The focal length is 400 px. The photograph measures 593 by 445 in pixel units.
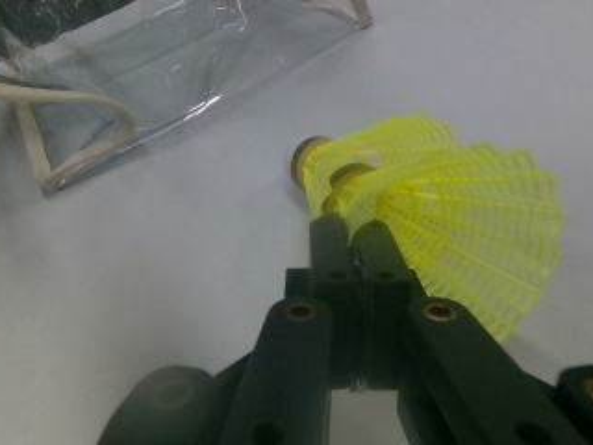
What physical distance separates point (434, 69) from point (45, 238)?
243 millimetres

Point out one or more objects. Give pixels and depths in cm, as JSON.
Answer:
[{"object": "yellow shuttlecock", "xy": [464, 223], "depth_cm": 13.7}]

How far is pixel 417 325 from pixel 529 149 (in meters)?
0.15

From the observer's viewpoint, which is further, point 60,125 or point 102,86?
point 102,86

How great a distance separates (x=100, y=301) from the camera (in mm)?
190

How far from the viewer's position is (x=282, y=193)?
7.99 inches

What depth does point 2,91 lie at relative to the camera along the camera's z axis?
0.614 feet

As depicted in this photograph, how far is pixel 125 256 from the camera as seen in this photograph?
20.4cm

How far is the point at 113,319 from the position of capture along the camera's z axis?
18.2 centimetres

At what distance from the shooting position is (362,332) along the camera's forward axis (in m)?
0.08

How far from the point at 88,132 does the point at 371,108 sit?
191mm

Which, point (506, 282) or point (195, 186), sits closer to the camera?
point (506, 282)

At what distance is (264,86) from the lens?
268mm

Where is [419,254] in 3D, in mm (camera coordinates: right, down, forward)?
(46, 12, 147)

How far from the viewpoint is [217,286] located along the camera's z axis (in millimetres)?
179

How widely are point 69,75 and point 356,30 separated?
0.24 meters

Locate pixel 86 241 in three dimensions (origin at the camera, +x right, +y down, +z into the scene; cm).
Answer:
(-11.2, 1.0, 21.7)

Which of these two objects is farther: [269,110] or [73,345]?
[269,110]
